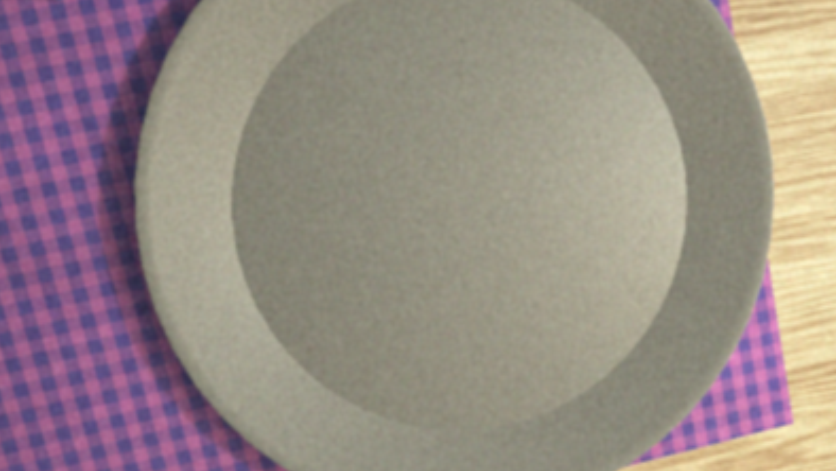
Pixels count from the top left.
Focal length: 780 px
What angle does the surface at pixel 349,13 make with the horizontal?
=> ~1°
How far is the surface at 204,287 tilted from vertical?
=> ~66°
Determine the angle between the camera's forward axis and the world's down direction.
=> ~6°
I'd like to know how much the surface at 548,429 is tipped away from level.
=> ~24°
